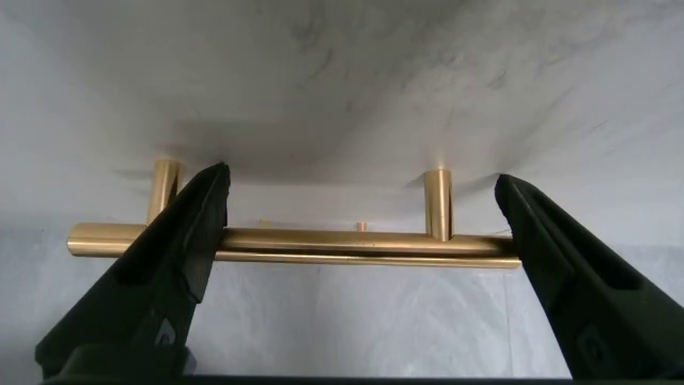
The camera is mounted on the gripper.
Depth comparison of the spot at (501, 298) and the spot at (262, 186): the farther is the spot at (501, 298).
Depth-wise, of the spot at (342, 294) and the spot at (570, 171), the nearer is the spot at (570, 171).
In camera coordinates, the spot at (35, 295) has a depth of 48.9 centimetres.
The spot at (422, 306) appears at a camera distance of 51.0 centimetres.
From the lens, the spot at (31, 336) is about 47.9 centimetres away.
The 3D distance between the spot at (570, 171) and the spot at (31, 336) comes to 65.5 centimetres.
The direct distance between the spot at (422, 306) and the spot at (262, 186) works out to 38.7 centimetres.
